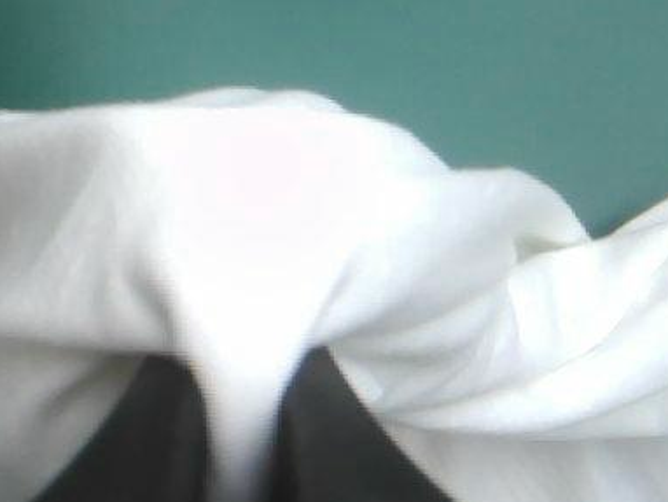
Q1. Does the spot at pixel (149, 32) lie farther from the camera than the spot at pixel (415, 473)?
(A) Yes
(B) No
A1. A

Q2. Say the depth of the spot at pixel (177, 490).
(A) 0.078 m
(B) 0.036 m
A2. A

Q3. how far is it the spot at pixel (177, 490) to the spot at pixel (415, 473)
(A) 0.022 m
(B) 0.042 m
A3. A

